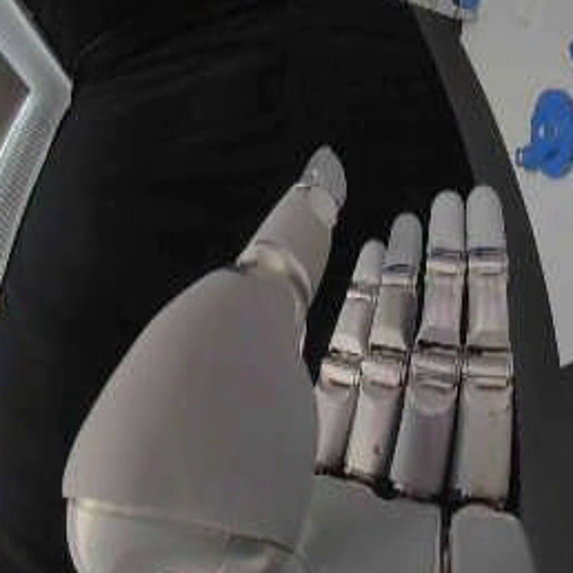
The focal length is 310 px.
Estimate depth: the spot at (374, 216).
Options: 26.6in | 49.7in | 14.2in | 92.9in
26.6in
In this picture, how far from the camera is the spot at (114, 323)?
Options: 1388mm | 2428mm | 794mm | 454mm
794mm
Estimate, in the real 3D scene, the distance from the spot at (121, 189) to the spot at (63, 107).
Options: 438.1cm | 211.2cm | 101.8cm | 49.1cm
101.8cm
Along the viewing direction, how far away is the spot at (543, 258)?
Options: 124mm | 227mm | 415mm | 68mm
227mm
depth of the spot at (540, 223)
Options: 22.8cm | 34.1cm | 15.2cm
22.8cm
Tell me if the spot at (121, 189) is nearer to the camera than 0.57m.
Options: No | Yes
No
